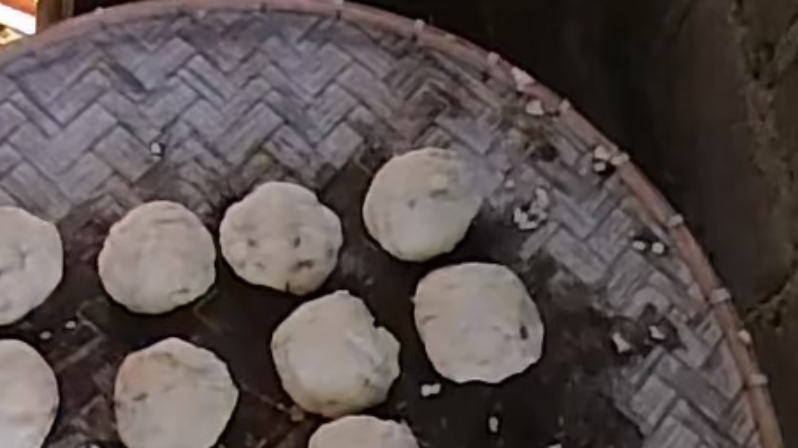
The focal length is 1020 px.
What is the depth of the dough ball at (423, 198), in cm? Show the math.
Edges: (362, 203), (483, 203)
Physical size ≈ 8.7 cm
Apparent size = 483 - 362 = 121 px
Depth = focal length × physical size / apparent size = 1020 × 8.7 / 121 = 73.3 cm
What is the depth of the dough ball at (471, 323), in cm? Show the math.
Edges: (414, 323), (543, 323)
Physical size ≈ 8.9 cm
Apparent size = 543 - 414 = 129 px
Depth = focal length × physical size / apparent size = 1020 × 8.9 / 129 = 70.4 cm
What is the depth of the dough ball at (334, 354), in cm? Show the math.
Edges: (294, 310), (378, 405)
Physical size ≈ 8.5 cm
Apparent size = √((378 - 294)² + (405 - 310)²) = 127 px
Depth = focal length × physical size / apparent size = 1020 × 8.5 / 127 = 68.3 cm
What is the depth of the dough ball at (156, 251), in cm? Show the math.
Edges: (97, 259), (216, 259)
Physical size ≈ 8.4 cm
Apparent size = 216 - 97 = 119 px
Depth = focal length × physical size / apparent size = 1020 × 8.4 / 119 = 72.0 cm
